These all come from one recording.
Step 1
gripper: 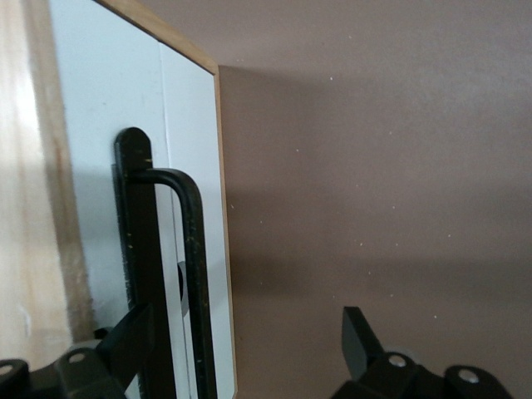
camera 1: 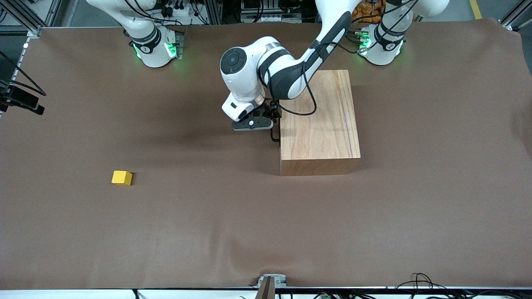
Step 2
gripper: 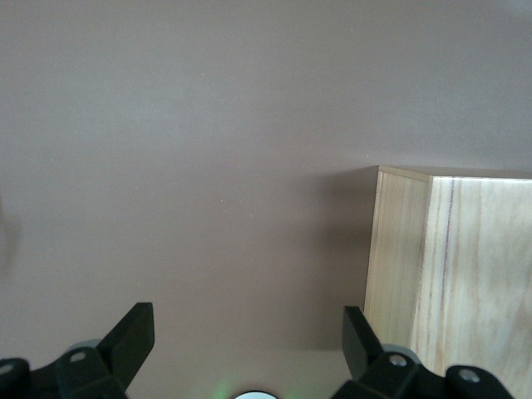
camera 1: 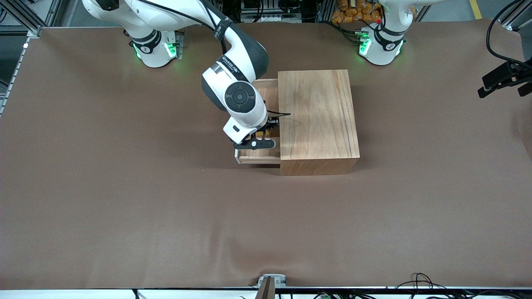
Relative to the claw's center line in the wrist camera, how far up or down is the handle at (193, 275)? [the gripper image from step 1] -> Up by 2.6 cm.
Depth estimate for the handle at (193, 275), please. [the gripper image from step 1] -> 16.0 cm.
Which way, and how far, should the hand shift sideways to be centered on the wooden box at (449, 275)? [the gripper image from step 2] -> Right by 26.8 cm.
